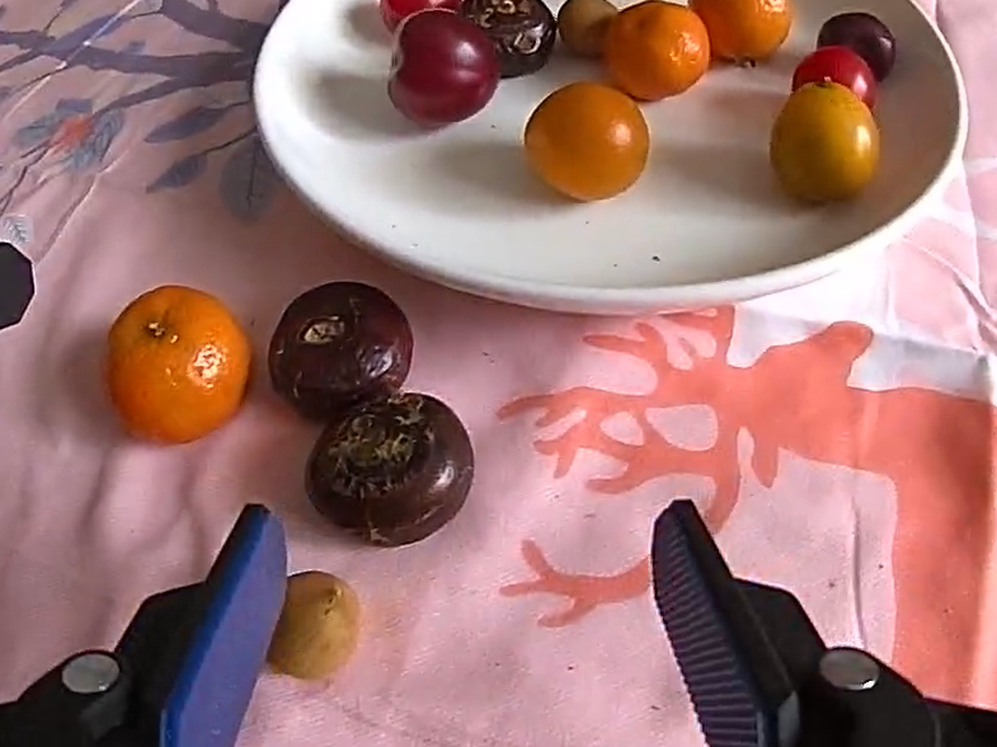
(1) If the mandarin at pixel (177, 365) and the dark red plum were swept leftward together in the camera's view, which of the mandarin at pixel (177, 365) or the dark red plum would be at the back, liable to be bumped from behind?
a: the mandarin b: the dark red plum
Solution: b
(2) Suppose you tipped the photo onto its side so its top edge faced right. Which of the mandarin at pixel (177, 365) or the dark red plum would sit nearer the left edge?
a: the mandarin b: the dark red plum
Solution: a
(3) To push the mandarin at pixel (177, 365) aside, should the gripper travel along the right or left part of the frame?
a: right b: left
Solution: b
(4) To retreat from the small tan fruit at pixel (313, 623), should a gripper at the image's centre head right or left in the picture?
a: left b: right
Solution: b
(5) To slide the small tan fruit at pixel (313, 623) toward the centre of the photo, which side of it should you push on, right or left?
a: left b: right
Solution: a
